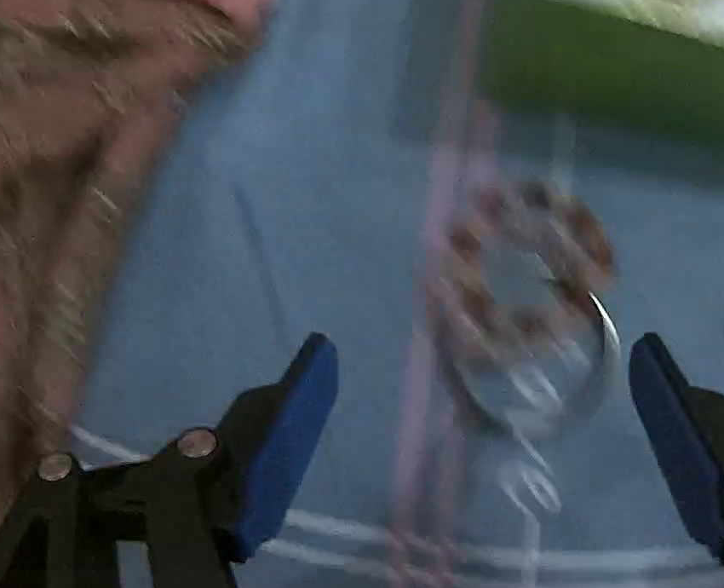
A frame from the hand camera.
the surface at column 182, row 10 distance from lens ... 7in.
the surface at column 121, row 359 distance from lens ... 7in.
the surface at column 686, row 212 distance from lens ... 7in.
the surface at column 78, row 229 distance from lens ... 7in.
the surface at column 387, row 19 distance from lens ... 8in.
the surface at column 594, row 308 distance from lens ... 7in.
